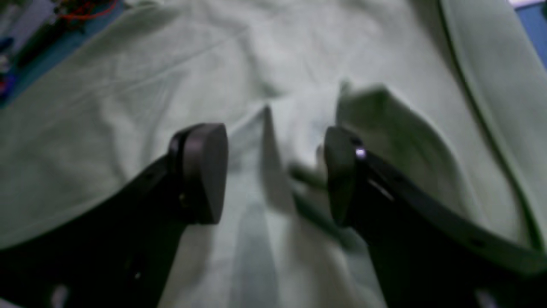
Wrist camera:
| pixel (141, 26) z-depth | 26.2cm. |
